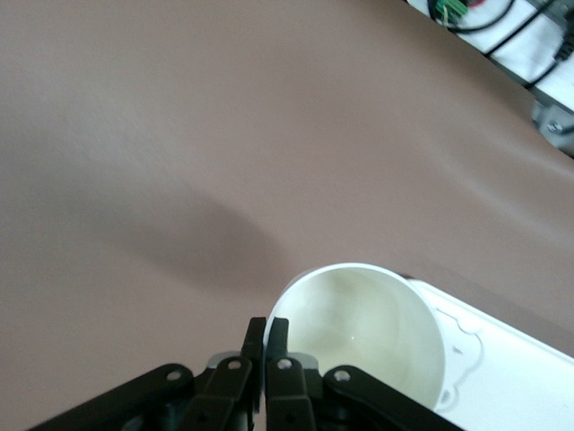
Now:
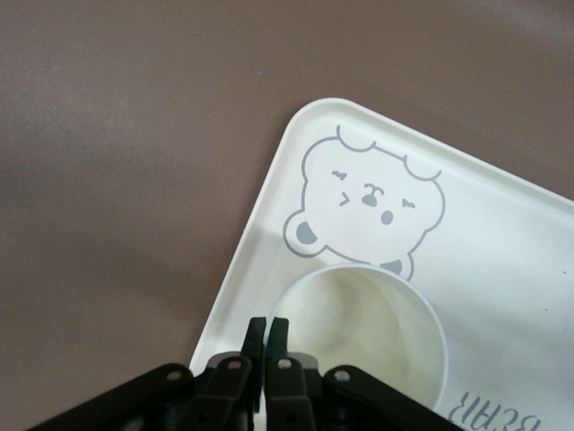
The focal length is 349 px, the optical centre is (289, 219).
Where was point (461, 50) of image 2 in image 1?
[502, 240]
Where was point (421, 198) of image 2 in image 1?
[467, 347]
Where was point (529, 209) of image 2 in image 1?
[543, 358]
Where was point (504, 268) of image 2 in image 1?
[522, 400]
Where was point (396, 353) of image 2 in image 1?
moved
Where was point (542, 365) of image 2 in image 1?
out of view
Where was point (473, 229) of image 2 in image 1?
[501, 370]
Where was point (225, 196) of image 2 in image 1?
hidden
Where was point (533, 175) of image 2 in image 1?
[547, 333]
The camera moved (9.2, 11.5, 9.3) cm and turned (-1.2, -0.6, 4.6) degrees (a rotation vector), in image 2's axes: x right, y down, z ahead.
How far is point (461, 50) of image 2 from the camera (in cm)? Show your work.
Match in image 1: (502, 240)
Lens distortion: small
With the camera's turn undone = (502, 240) rotated by (1.2, 0.6, -4.6) degrees = (508, 215)
Parallax in y = 215 - 50 = 165 px
Pixels from centre = 215 - 219 = -4 px
Depth = (focal length * move down - pixels from centre * move ahead) / parallax = (349 * 11.5 - (-4) * 9.3) / 165 = (4013.5 - (-37.2)) / 165 = 4050.7 / 165 = 24.5 cm
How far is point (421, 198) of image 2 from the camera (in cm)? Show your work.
Match in image 1: (467, 347)
Lens distortion: small
With the camera's turn undone = (467, 347) rotated by (1.2, 0.6, -4.6) degrees = (480, 325)
Parallax in y = 325 - 198 = 127 px
Pixels from centre = 325 - 219 = 106 px
Depth = (focal length * move down - pixels from centre * move ahead) / parallax = (349 * 11.5 - 106 * 9.3) / 127 = (4013.5 - 985.8) / 127 = 3027.7 / 127 = 23.8 cm
